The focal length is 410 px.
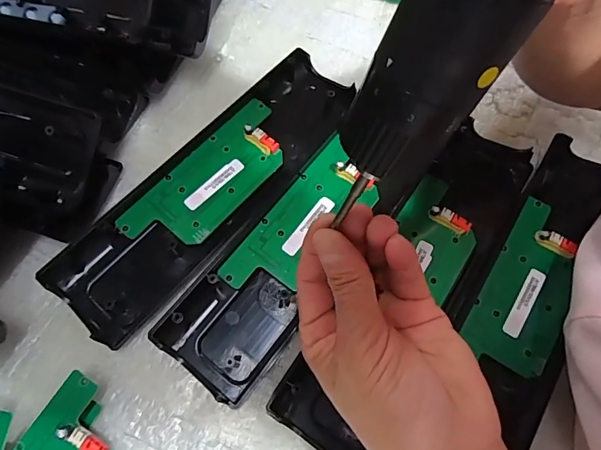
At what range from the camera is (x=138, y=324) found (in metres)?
0.26

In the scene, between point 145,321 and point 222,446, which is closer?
point 222,446

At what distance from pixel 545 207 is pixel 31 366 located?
0.36 m

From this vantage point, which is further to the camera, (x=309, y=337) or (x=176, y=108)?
(x=176, y=108)

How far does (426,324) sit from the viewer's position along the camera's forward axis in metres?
0.19

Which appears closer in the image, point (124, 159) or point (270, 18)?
point (124, 159)

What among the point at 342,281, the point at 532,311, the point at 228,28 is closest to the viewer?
the point at 342,281

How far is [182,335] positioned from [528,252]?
0.772 ft

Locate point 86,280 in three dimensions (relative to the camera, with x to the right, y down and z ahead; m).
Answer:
(-0.140, 0.036, 0.268)

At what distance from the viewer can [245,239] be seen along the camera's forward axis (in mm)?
275

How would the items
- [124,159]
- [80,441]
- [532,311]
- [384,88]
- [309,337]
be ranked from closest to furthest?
[384,88] → [309,337] → [80,441] → [532,311] → [124,159]

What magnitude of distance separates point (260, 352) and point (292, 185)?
4.52 inches

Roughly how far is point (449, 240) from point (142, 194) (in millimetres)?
215

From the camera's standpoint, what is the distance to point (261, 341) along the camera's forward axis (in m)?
0.26

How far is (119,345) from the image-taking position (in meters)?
0.25

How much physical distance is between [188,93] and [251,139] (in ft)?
0.25

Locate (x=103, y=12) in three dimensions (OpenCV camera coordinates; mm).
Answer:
(-142, -153, 293)

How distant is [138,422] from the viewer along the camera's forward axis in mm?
243

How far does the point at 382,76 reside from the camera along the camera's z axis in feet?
0.38

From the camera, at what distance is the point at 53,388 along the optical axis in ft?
0.81

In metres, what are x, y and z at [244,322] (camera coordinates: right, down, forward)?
(-0.036, 0.063, 0.265)

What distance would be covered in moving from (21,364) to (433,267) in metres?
0.27

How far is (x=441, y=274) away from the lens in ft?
0.88
